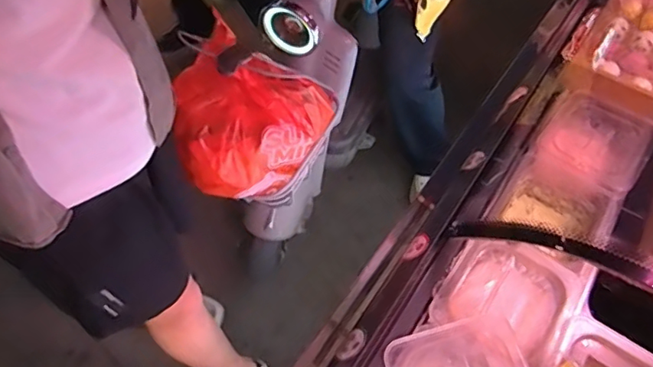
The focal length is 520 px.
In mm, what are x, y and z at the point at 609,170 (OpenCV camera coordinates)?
(459, -20, 805)

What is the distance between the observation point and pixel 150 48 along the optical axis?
806 millimetres

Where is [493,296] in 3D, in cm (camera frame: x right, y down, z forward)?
(22.8, 15.4, 69.6)

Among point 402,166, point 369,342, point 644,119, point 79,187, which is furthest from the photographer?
point 402,166

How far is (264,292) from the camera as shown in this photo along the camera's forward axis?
171.3cm

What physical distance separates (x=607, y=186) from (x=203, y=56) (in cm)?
79.7

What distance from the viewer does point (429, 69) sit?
1447mm

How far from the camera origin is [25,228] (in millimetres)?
688

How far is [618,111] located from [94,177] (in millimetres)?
841

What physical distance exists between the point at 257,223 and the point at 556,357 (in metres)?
0.88

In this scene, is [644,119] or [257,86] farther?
[257,86]

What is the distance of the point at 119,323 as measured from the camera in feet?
3.05

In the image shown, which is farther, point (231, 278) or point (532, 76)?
point (231, 278)

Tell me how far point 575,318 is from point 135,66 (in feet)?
2.21

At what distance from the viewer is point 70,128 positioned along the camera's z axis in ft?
2.27

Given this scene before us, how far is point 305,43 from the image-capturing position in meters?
1.16

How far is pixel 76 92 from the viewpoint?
2.204 feet

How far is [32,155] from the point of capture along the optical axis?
26.90 inches

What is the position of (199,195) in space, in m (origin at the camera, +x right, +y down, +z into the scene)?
(-0.388, 0.036, 1.643)

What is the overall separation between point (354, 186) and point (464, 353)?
128.0 cm

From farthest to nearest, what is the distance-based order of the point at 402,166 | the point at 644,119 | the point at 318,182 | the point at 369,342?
the point at 402,166 → the point at 318,182 → the point at 644,119 → the point at 369,342

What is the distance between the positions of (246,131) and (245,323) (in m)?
0.80

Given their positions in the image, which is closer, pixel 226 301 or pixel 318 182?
pixel 318 182
